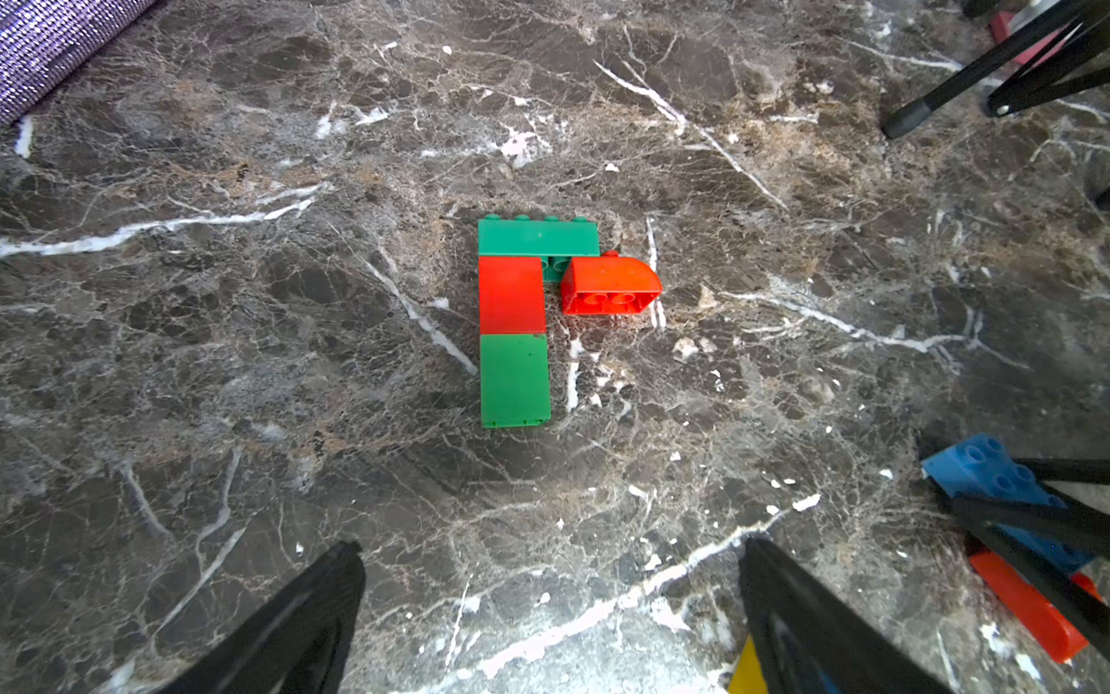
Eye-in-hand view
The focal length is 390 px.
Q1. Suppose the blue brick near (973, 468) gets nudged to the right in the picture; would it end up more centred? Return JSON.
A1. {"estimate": "no"}

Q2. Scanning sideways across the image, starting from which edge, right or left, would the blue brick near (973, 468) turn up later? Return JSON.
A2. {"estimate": "left"}

